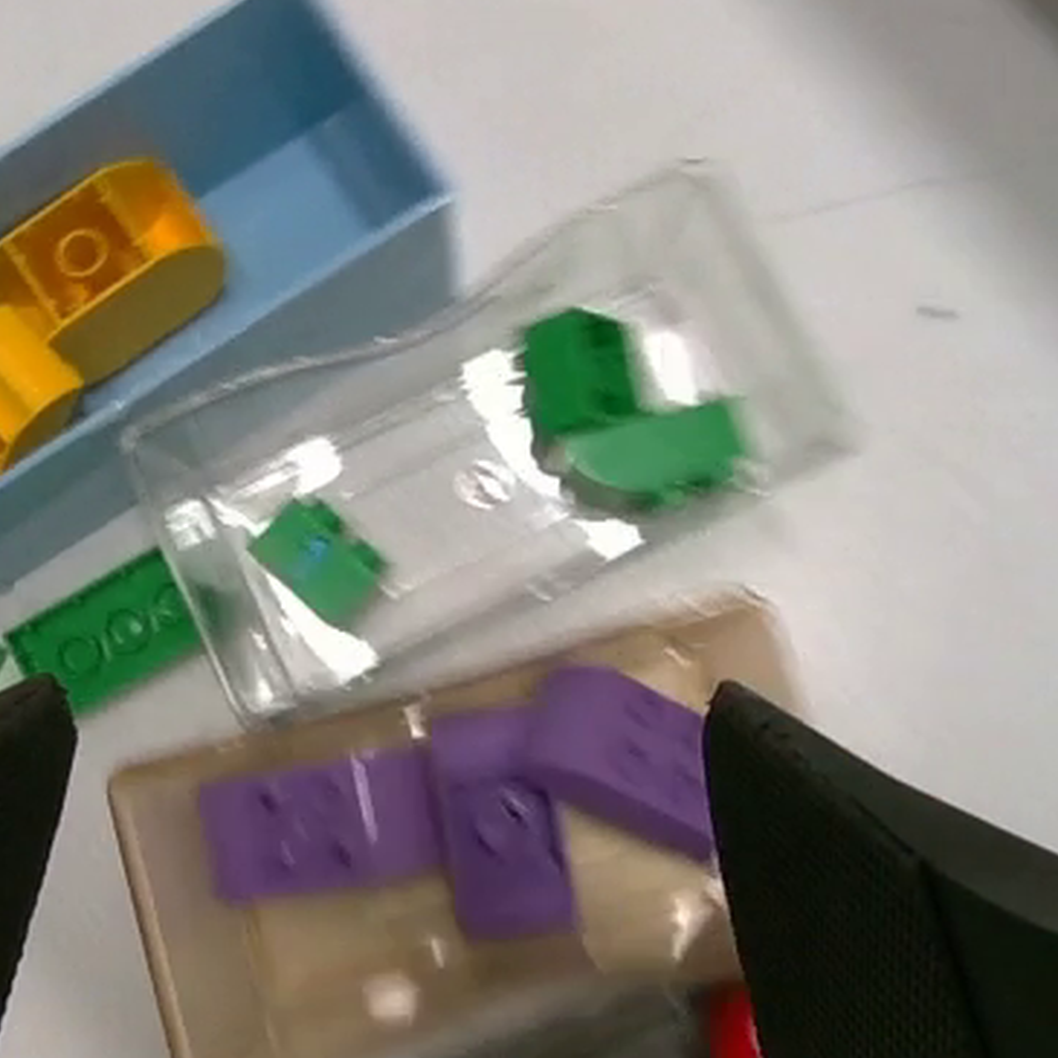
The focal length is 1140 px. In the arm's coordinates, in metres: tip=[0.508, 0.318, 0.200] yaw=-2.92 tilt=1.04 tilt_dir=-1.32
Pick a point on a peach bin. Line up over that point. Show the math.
Peach bin: at (346, 969)
Going straight down, the gripper lands at: (444, 730)
Offset right in the picture ≈ -0.029 m
Offset up in the picture ≈ -0.067 m
Picture right, in the arm's axes = (cos(yaw), sin(yaw)) = (cos(-2.92), sin(-2.92)) = (-0.976, -0.220)
Picture up, in the arm's axes = (-sin(yaw), cos(yaw)) = (0.220, -0.976)
Move = offset right * picture right + offset up * picture up = -0.029 * (-0.976, -0.220) + (-0.067) * (0.220, -0.976) = (0.014, 0.072) m
Target = tip + move = (0.508, 0.318) + (0.014, 0.072) = (0.522, 0.390) m
Distance to move = sqrt(0.014^2 + 0.072^2) = 0.073 m
Lined up before moving (within 0.02 m)? 0.073 >= 0.02, so no
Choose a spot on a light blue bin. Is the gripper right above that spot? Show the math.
Light blue bin: at (24, 491)
Going straight down, the gripper lands at: (444, 730)
Offset right in the picture ≈ -0.102 m
Offset up in the picture ≈ 0.057 m
Picture right, in the arm's axes = (cos(yaw), sin(yaw)) = (cos(-2.92), sin(-2.92)) = (-0.976, -0.220)
Picture up, in the arm's axes = (-sin(yaw), cos(yaw)) = (0.220, -0.976)
Move = offset right * picture right + offset up * picture up = -0.102 * (-0.976, -0.220) + 0.057 * (0.220, -0.976) = (0.112, -0.033) m
Target = tip + move = (0.508, 0.318) + (0.112, -0.033) = (0.620, 0.285) m
Distance to move = sqrt(0.112^2 + (-0.033)^2) = 0.117 m
Lined up (within 0.02 m)? 0.117 >= 0.02, so no
